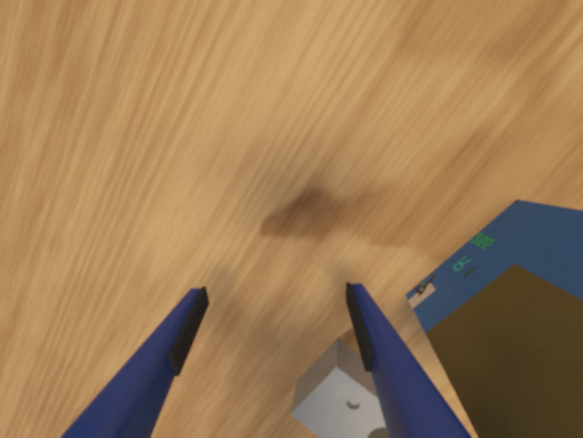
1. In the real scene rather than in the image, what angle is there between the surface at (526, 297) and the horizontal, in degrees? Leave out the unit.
90
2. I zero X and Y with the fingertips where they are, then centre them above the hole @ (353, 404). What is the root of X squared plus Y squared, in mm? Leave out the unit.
88
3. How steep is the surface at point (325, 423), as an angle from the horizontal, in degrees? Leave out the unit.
0
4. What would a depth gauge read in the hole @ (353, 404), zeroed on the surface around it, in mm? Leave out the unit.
3
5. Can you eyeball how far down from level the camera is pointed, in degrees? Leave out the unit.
75
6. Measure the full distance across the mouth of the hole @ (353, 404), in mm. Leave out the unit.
7
